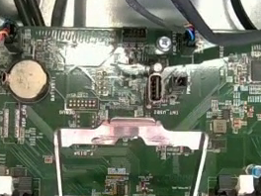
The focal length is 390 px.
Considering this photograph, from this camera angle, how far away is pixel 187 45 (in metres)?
0.203

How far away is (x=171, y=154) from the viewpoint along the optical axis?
20.3 cm

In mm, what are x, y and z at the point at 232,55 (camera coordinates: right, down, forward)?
(53, -22, 217)

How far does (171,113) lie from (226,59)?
0.042 metres

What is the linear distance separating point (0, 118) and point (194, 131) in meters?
0.101

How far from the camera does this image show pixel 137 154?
20.2 centimetres

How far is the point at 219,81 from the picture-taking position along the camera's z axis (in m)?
0.213

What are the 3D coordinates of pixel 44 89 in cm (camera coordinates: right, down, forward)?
(-4.4, -0.4, 20.0)

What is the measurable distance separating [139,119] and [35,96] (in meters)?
0.054

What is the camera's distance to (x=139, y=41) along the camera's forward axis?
0.704 ft

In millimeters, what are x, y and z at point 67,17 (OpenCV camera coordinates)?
(-36, -45, 231)

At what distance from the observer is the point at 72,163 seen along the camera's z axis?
0.199 meters

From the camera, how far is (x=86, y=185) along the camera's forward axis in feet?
0.647

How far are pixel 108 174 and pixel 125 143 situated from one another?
0.71 inches

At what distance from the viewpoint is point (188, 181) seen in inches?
7.90

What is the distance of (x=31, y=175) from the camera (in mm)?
196
